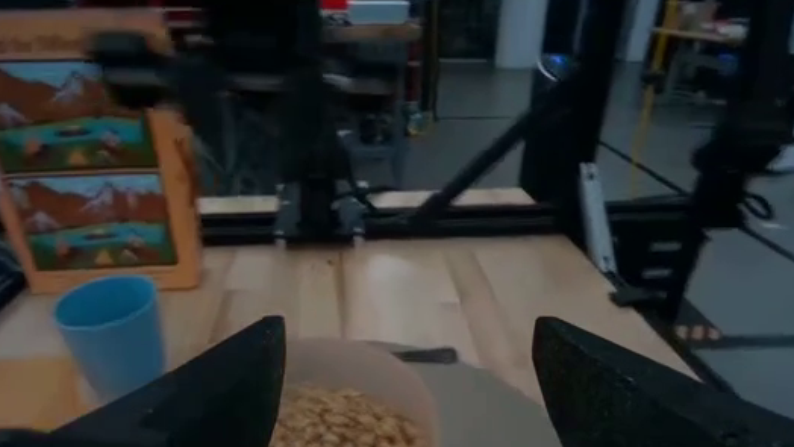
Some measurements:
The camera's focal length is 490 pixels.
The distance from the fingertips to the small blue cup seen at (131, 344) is 33.8 cm.
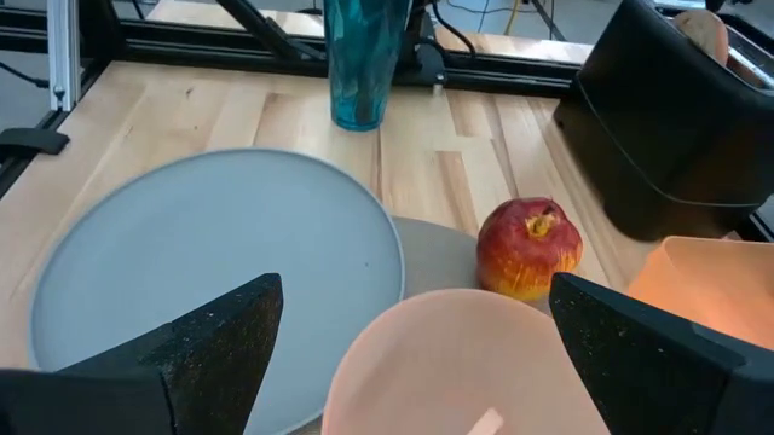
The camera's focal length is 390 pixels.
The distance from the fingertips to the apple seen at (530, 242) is 18.9 cm.
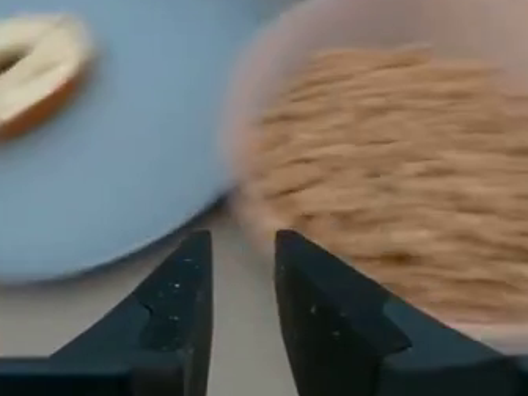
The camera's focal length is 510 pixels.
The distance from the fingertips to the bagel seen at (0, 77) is 24.6 cm.
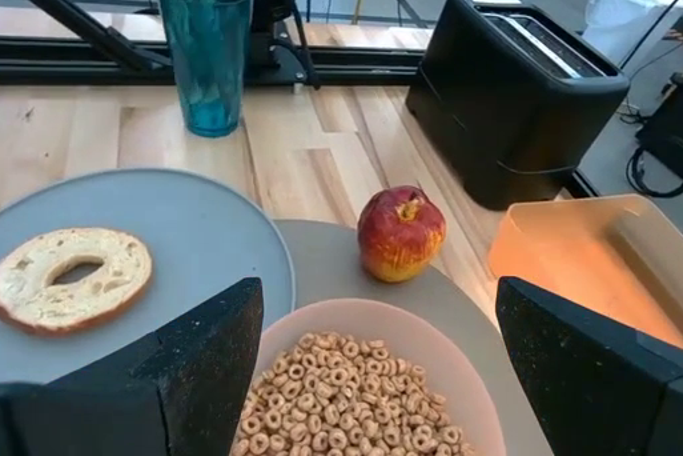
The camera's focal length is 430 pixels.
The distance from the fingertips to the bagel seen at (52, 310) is 29.8 cm.
